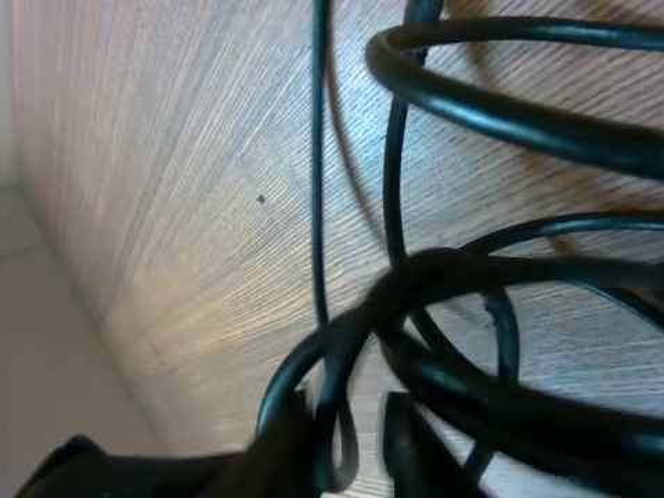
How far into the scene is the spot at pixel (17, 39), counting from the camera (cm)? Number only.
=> 46.4
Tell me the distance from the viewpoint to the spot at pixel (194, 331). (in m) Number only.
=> 0.423
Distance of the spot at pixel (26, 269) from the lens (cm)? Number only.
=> 73.5
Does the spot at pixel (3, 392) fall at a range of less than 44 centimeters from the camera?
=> no
